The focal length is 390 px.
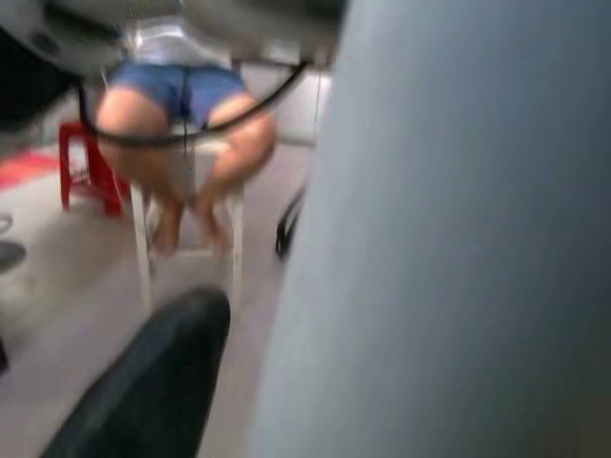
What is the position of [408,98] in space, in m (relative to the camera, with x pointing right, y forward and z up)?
(0.019, 0.072, 0.024)

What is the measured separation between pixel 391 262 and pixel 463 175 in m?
0.022

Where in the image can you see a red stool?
(87, 162)

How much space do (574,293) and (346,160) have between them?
49 millimetres

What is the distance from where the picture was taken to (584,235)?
6.8 cm

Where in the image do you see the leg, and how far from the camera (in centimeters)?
(449, 248), 6.7 centimeters

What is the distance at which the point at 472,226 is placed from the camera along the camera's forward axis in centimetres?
6.9

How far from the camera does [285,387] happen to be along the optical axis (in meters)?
0.075

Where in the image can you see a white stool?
[145, 262]

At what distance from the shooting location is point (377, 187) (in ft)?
0.233

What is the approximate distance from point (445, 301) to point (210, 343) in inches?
1.91

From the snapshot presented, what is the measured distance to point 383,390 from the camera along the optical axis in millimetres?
74

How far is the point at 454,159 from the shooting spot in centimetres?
6.9

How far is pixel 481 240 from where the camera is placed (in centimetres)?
6.8

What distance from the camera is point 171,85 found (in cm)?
88.8

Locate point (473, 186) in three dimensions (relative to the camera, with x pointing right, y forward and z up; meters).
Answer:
(0.030, 0.069, 0.007)
